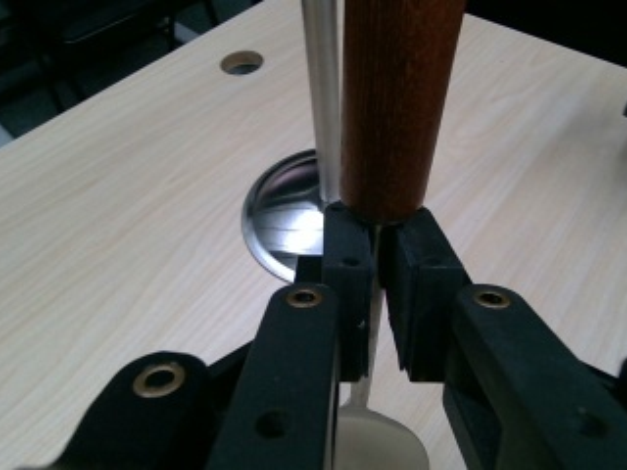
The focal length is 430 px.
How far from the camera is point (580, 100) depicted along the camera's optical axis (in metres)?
0.412

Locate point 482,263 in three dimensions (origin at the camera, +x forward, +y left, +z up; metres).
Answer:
(0.310, -0.128, -0.021)

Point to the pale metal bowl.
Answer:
[375,445]

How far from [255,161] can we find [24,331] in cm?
21.8

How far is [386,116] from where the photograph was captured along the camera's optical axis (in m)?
0.076

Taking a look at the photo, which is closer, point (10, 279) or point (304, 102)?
point (10, 279)

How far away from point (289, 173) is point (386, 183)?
0.949 ft

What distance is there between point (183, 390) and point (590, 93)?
503mm

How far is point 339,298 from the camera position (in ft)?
0.264

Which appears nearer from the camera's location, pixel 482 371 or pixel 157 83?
pixel 482 371

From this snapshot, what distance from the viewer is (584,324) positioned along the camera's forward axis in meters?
0.275

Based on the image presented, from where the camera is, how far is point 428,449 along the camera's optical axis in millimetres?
242

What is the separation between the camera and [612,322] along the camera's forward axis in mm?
273

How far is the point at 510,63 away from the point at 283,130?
0.267 metres

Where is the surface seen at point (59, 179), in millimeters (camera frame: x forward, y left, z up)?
(398, 229, 51)

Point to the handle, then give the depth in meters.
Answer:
[398, 96], 0.074 meters

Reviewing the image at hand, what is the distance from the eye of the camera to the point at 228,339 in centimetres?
29.3

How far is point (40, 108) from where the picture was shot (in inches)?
59.74

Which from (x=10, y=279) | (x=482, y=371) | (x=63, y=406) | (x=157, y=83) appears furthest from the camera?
(x=157, y=83)
